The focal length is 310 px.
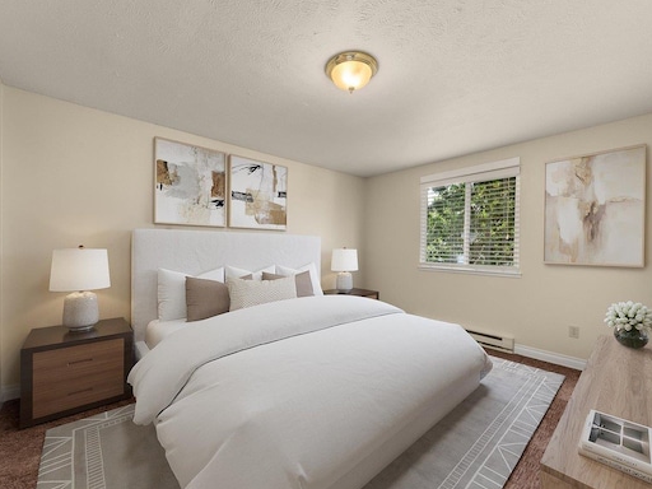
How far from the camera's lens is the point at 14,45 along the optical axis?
5.87ft

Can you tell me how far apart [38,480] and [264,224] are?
107 inches

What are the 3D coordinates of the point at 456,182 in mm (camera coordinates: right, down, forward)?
(1666, -791, 3951)

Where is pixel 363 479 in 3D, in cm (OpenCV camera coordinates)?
(18, 114, 148)

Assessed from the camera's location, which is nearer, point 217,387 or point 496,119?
point 217,387

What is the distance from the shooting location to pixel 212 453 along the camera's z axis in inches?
45.1

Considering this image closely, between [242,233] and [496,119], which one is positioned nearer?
[496,119]

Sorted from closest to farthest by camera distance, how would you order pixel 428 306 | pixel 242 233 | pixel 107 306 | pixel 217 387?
1. pixel 217 387
2. pixel 107 306
3. pixel 242 233
4. pixel 428 306

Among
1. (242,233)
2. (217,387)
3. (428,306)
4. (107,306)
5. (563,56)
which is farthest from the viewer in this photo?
(428,306)

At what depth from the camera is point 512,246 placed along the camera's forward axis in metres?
3.50

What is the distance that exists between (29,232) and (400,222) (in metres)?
4.06

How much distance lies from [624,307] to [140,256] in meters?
3.69

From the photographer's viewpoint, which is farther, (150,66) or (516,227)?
(516,227)

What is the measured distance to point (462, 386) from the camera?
225 centimetres

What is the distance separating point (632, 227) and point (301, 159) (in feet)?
11.2

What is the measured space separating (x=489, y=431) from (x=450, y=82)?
7.69 feet

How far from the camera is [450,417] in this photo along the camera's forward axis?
2131 millimetres

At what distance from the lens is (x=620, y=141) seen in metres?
2.79

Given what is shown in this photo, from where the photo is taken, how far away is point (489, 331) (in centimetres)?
360

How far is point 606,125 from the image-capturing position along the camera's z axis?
9.38 feet

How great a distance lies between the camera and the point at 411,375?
1700 millimetres

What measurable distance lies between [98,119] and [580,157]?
443 centimetres

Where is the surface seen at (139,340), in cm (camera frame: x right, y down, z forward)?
(-164, 84, 266)
